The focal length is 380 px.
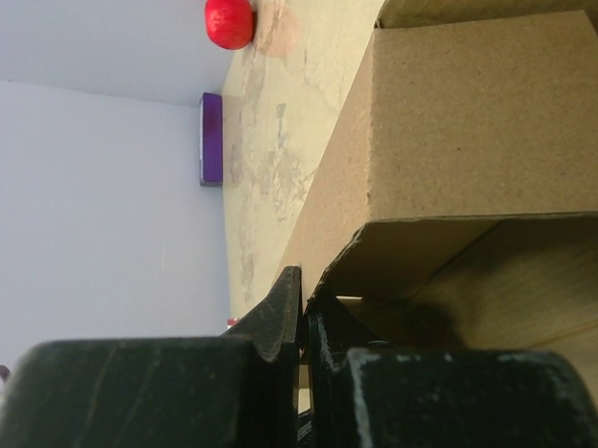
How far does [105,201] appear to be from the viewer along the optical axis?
0.737 m

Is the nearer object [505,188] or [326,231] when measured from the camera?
[505,188]

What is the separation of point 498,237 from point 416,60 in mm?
114

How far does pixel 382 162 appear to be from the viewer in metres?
0.072

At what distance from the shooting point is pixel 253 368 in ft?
0.130

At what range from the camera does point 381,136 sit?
2.96 inches

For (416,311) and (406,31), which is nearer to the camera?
(406,31)

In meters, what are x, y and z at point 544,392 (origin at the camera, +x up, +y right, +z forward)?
(-0.014, 0.020, 0.030)

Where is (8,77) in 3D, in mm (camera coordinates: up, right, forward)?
(273, -542, 715)

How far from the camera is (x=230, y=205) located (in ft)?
2.360

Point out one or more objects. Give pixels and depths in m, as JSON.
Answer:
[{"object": "thin cardboard", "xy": [473, 119], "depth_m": 0.074}]

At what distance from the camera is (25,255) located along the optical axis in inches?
26.21

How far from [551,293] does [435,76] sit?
0.386 feet

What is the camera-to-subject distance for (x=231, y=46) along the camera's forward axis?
1.901 ft

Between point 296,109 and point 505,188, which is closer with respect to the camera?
point 505,188

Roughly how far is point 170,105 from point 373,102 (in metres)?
0.847

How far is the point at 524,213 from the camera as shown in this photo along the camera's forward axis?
0.064 meters

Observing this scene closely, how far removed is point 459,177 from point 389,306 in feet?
0.555
